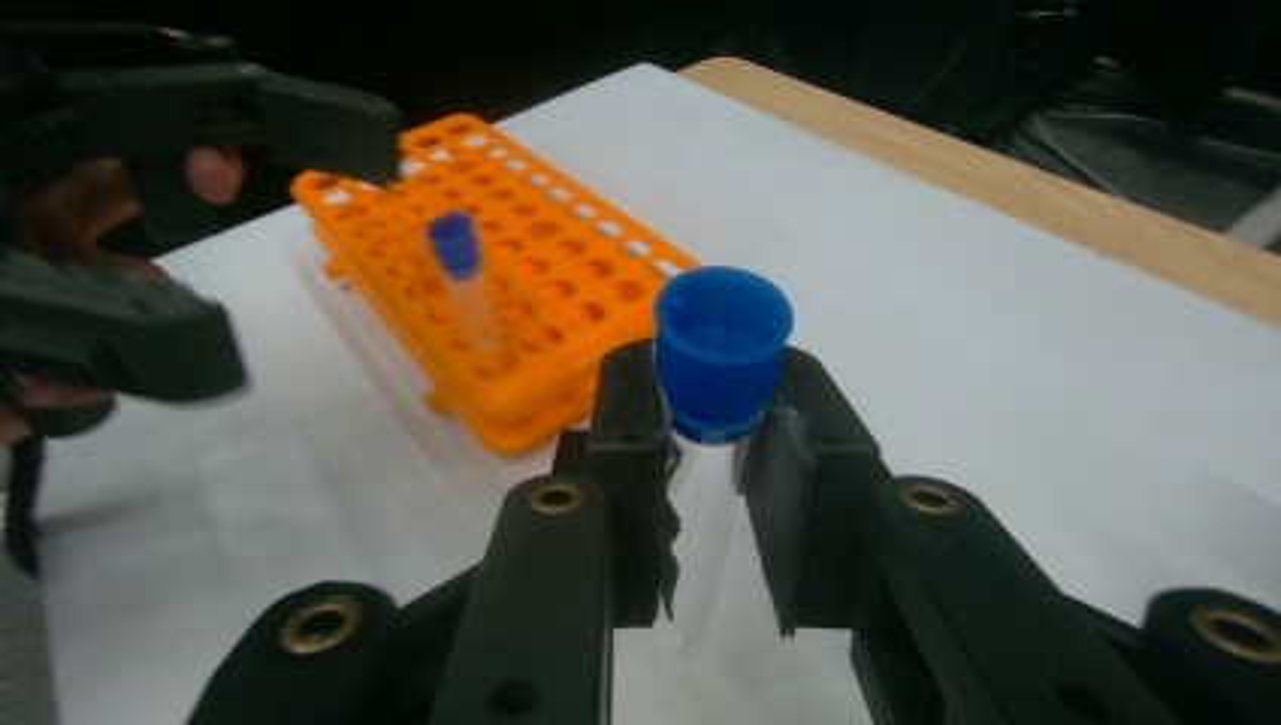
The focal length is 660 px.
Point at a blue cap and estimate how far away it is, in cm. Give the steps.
Pixel: (451, 234)
Edges: (445, 215), (465, 275)
Span in pixels = √((465 − 445)² + (275 − 215)²) = 63 px
Actual span ≈ 2.1 cm
Depth = focal length × actual span ÷ span in pixels = 660 × 2.1 ÷ 63 = 22.0 cm
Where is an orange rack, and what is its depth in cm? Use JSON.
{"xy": [581, 264], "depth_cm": 31.3}
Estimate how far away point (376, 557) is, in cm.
26.5
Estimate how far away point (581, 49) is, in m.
1.30
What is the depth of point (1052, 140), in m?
1.60
